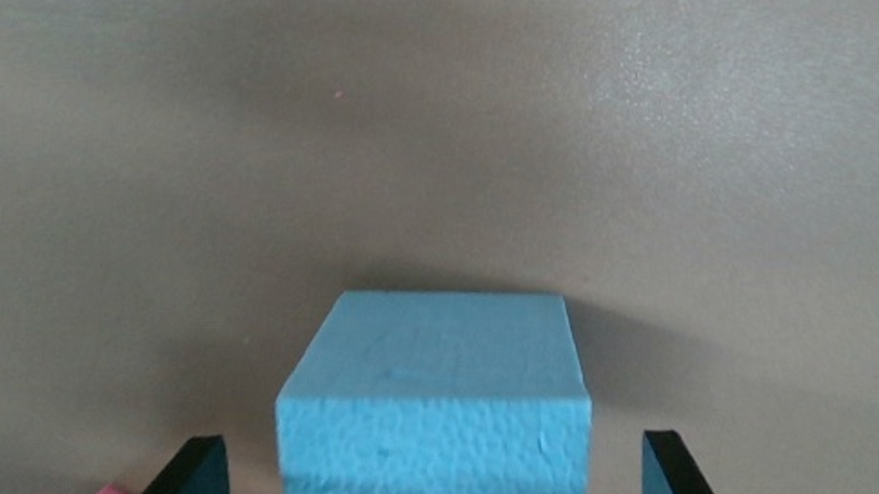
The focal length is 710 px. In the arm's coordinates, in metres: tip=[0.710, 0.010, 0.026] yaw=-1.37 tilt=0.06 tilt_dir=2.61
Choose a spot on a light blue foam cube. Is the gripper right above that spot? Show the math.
Light blue foam cube: at (434, 409)
Spot straight below the gripper: (435, 445)
Error right in the picture ~ 0.003 m
Error up in the picture ~ 0.025 m
Picture right, in the arm's axes = (cos(yaw), sin(yaw)) = (cos(-1.37), sin(-1.37)) = (0.199, -0.980)
Picture up, in the arm's axes = (-sin(yaw), cos(yaw)) = (0.980, 0.199)
Move = error right * picture right + error up * picture up = 0.003 * (0.199, -0.980) + 0.025 * (0.980, 0.199) = (0.025, 0.002) m
Goal = tip + move = (0.710, 0.010) + (0.025, 0.002) = (0.735, 0.012) m
Length of the move = sqrt(0.025**2 + 0.002**2) = 0.025 m
Lined up (within 0.02 m)? 0.025 >= 0.02, so no
